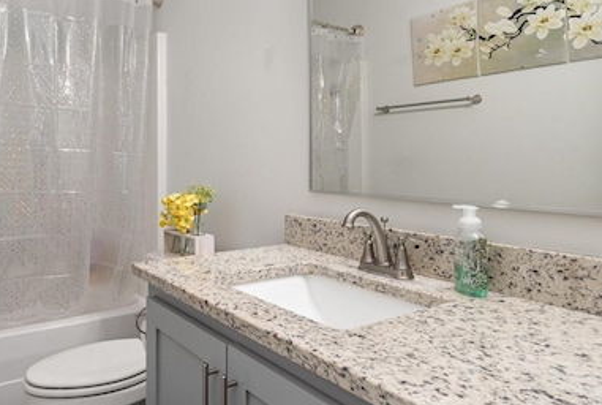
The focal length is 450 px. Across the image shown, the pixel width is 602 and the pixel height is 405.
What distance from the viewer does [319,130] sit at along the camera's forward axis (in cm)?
146

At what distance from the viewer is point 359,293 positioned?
1173 millimetres

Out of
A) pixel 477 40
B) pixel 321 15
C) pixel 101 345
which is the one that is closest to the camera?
pixel 477 40

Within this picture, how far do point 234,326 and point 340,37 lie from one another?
3.05ft

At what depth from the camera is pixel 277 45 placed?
1.59 metres

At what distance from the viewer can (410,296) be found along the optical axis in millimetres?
1040

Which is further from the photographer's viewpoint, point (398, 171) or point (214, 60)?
point (214, 60)

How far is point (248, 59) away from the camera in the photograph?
173 cm

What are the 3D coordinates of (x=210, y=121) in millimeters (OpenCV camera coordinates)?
(-417, -374, 1988)

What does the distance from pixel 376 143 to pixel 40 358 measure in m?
1.76

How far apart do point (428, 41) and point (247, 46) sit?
0.81 metres

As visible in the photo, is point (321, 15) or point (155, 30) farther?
point (155, 30)

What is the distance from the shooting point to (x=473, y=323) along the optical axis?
0.84 m

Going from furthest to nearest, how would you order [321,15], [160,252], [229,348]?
[160,252] → [321,15] → [229,348]

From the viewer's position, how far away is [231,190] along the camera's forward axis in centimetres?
187

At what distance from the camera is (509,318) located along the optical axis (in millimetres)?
868

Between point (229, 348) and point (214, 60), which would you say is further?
point (214, 60)

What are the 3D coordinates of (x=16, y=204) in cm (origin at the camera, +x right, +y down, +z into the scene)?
(-129, 1, 190)

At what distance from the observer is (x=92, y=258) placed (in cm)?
215

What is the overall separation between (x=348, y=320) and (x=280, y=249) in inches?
14.9

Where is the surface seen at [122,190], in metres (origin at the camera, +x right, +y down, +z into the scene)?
(-0.91, -0.06, 2.19)

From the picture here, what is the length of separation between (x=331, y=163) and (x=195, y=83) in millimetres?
994

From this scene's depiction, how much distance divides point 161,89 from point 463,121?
1.70m
